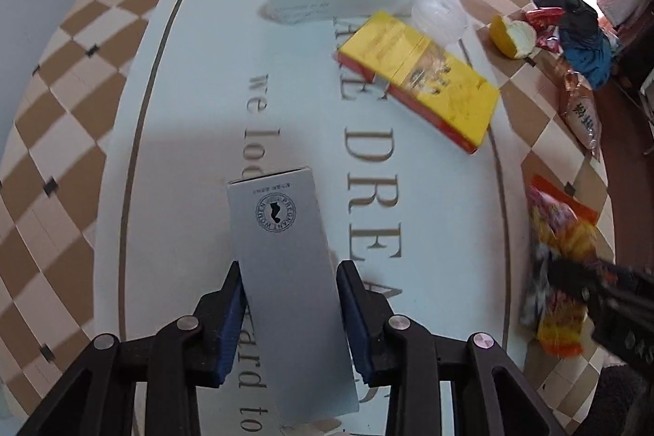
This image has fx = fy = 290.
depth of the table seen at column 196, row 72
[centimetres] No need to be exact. Looks like 16 cm.
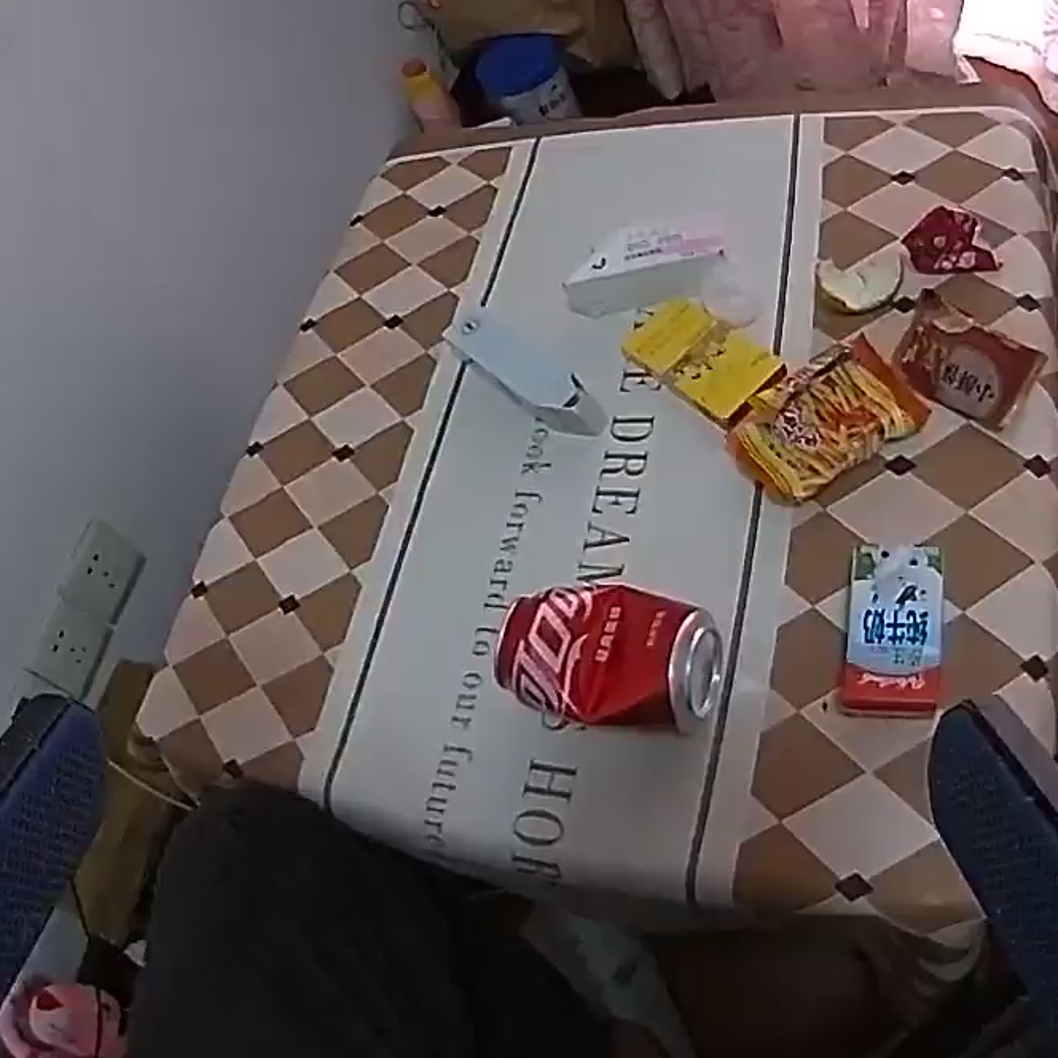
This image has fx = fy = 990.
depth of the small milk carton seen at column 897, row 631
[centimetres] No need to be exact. Looks like 45 cm.
